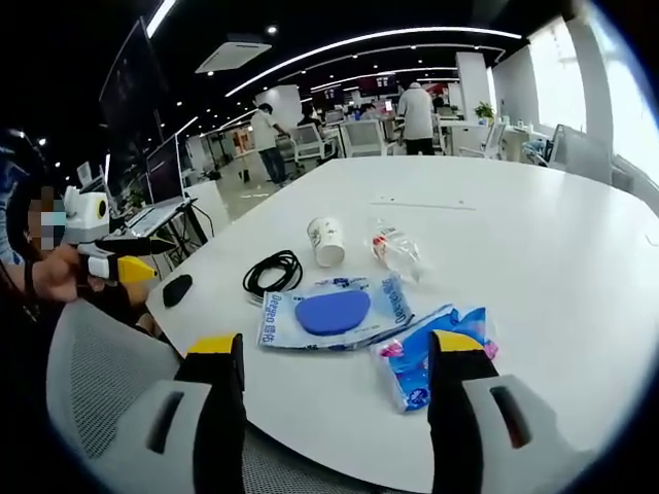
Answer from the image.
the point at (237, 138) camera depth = 4.73 m
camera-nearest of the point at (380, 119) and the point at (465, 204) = The point at (465, 204)
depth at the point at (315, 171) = 1.05 m
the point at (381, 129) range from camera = 2.14 m
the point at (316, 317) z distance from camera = 0.29 m
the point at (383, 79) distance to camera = 2.41 m
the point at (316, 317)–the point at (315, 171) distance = 0.90 m
